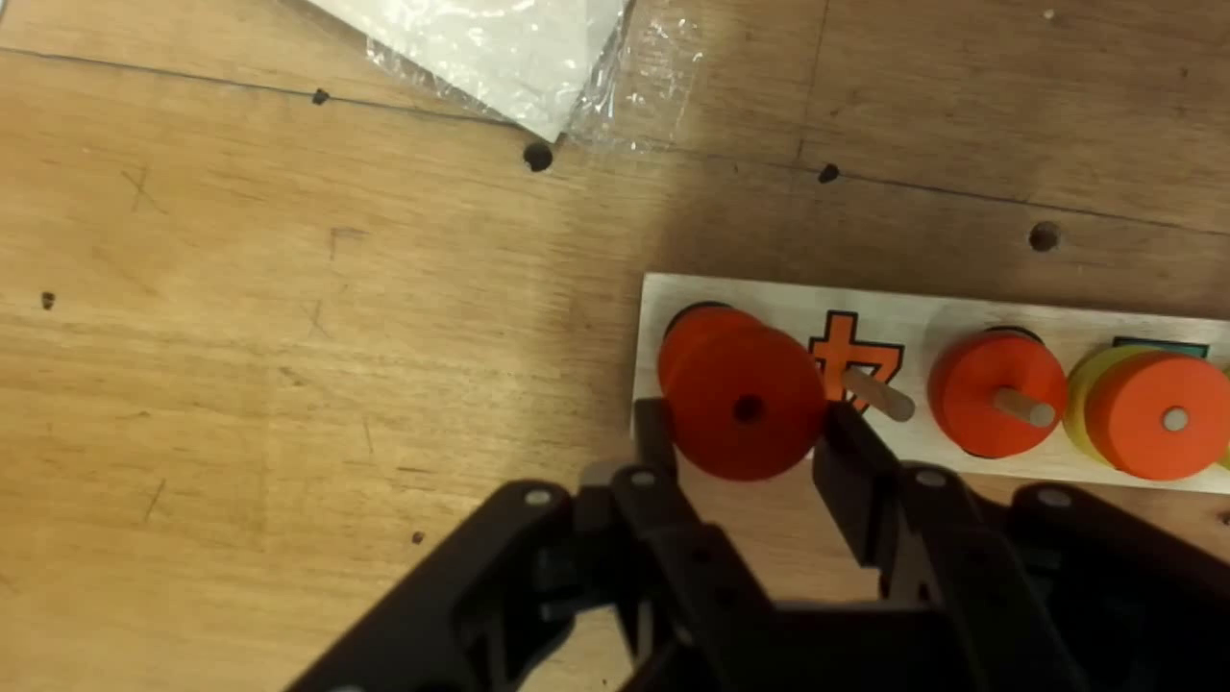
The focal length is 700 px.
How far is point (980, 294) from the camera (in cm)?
22.2
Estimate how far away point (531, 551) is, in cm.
10.6
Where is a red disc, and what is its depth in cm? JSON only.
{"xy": [716, 405], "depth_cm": 16.6}
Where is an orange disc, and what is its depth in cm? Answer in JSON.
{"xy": [1143, 405], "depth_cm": 19.6}
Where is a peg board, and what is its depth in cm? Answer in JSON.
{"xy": [904, 312], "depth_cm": 22.3}
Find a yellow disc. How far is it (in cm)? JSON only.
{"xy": [1080, 391], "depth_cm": 21.4}
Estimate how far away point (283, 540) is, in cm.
24.2
